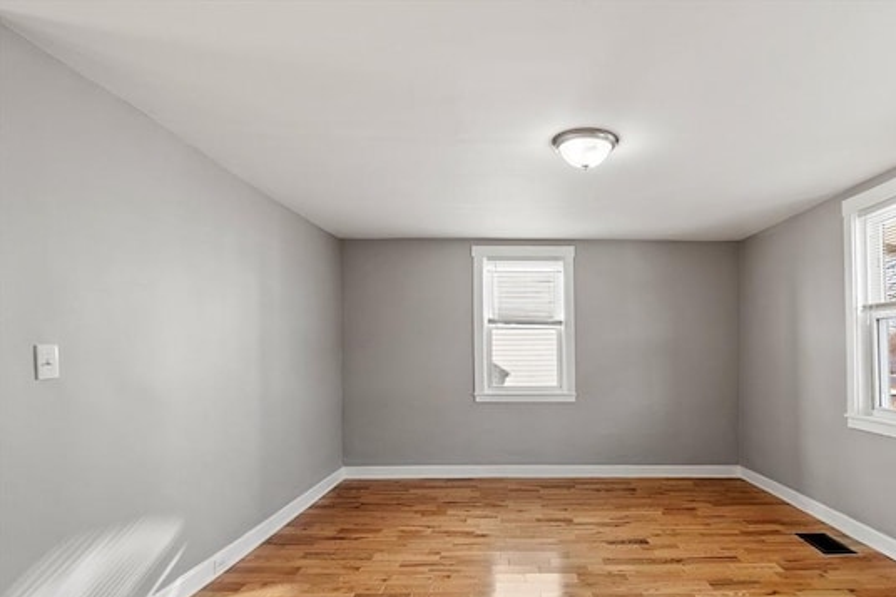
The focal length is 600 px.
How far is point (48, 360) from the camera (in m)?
2.230
